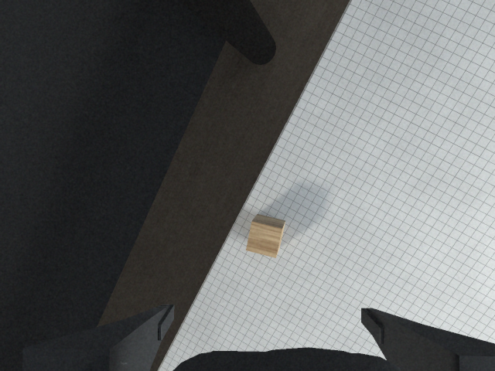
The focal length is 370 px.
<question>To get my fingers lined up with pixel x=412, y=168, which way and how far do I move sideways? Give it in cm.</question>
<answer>right 15.2</answer>
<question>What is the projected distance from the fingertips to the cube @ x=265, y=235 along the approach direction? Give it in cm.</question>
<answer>20.2</answer>
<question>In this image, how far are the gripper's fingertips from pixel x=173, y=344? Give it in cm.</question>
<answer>32.7</answer>
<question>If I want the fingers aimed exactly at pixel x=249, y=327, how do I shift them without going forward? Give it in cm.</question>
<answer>left 0.7; down 10.3</answer>
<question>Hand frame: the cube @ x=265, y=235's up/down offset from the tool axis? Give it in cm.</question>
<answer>up 1.0</answer>
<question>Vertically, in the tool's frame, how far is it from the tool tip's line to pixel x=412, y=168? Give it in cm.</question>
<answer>up 7.7</answer>
